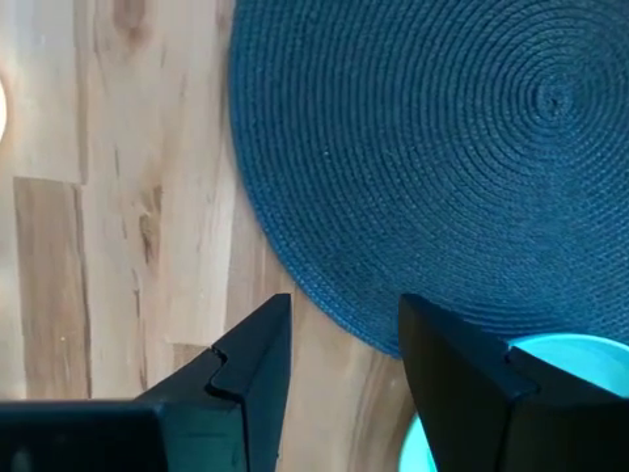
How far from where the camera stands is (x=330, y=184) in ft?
0.859

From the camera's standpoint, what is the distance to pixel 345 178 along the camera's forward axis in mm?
261

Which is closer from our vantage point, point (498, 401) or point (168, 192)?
point (498, 401)

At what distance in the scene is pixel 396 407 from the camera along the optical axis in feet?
1.015

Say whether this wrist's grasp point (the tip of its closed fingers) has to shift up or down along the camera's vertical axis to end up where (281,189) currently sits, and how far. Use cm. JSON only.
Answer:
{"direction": "up", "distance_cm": 4.7}

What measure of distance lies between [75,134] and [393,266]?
0.692ft

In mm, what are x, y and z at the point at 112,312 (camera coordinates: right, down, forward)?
(-134, 51, 280)

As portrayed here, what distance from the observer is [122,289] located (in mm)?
277

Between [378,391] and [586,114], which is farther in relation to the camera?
[378,391]

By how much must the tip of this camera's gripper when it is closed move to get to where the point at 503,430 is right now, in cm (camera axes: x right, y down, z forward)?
(1.7, 0.9, -4.9)

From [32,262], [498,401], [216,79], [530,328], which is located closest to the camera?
[498,401]

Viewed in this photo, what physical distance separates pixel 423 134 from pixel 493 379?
8.43 inches

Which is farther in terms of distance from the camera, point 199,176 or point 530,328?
point 530,328

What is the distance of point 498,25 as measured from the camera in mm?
243

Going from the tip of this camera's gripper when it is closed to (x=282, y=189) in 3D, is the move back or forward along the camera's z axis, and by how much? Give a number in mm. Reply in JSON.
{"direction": "forward", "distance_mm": 152}

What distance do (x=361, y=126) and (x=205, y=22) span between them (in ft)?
0.346

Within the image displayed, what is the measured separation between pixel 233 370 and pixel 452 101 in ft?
0.761

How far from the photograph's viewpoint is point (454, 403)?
75mm

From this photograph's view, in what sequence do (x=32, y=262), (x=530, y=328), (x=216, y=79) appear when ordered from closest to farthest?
(x=216, y=79) < (x=32, y=262) < (x=530, y=328)

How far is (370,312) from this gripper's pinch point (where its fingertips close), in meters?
0.181

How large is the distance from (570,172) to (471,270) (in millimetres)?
86

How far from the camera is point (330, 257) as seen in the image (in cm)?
27.4

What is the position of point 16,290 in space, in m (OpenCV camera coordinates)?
(-0.194, 0.035, 0.274)

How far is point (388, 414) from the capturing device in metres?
0.311

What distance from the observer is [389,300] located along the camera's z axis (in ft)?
0.929

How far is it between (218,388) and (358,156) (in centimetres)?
21.4

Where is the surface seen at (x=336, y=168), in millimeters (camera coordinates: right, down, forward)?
(13, -41, 260)
